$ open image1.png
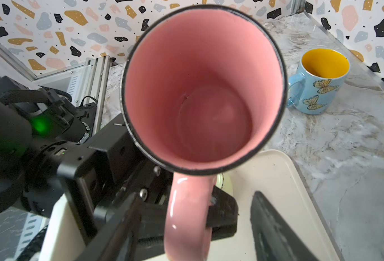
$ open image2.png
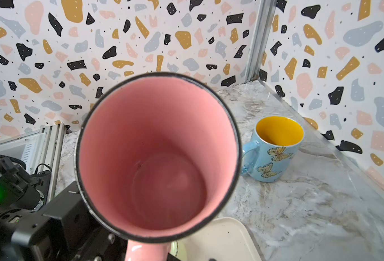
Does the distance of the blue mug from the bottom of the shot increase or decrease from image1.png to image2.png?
Decrease.
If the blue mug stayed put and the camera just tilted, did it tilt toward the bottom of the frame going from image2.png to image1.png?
Yes.
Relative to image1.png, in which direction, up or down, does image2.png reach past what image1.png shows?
Up.
